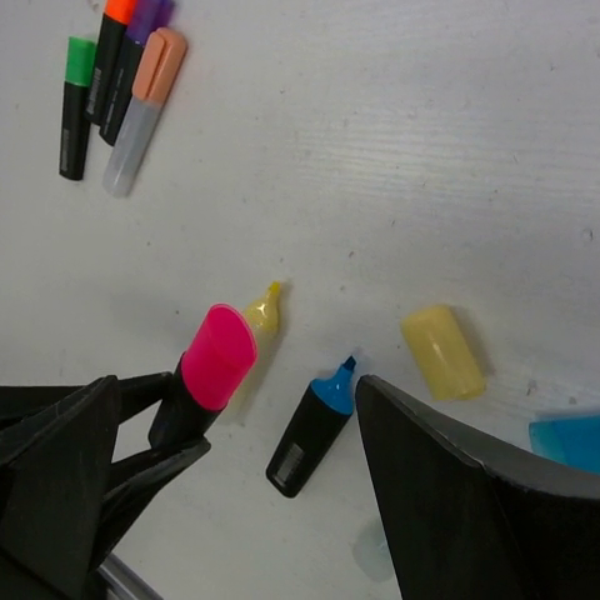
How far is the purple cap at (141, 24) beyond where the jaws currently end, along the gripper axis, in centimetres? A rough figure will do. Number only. 26
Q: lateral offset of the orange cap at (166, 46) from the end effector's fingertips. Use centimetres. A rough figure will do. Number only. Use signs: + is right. -5
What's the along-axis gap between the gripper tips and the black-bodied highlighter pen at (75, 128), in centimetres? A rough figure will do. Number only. 27
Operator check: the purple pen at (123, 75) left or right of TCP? left
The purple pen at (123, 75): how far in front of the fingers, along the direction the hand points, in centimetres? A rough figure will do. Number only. 25
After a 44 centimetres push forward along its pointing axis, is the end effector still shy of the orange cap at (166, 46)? no
